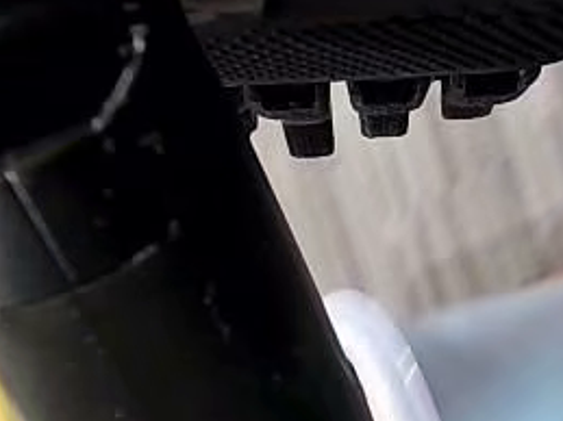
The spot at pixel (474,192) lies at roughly 905 mm from the camera.
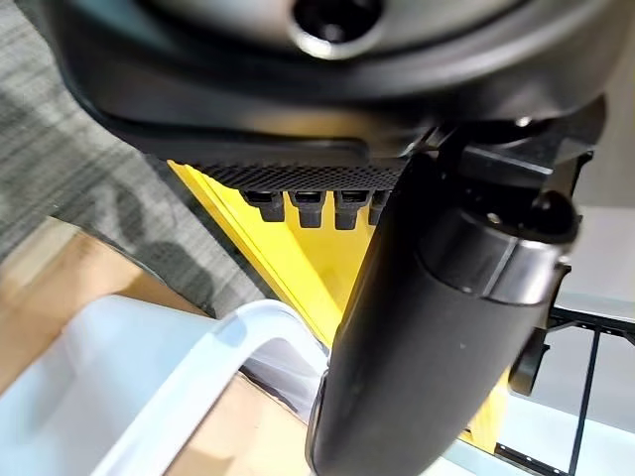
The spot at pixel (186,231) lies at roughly 635 mm from the camera.
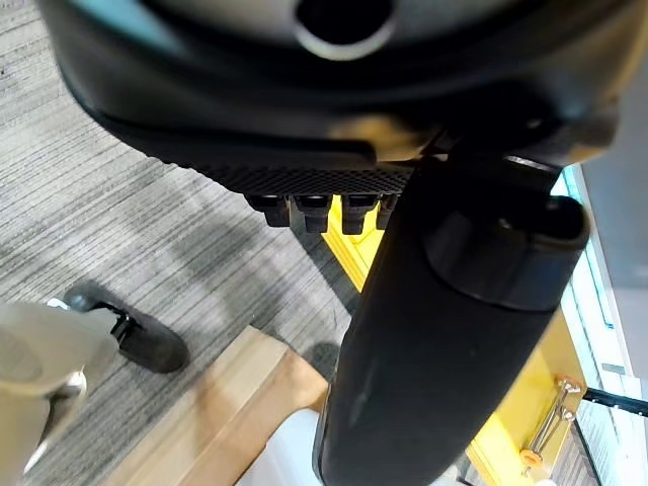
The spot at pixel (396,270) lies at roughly 65 mm from the camera.
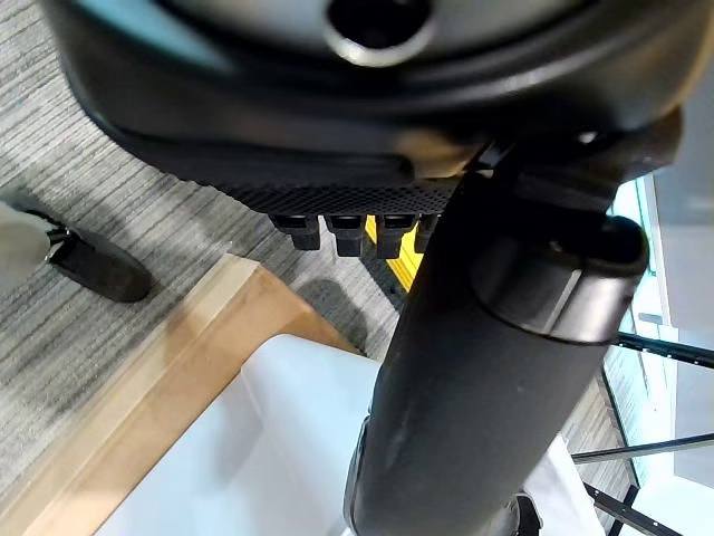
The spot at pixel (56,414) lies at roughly 449 mm from the camera.
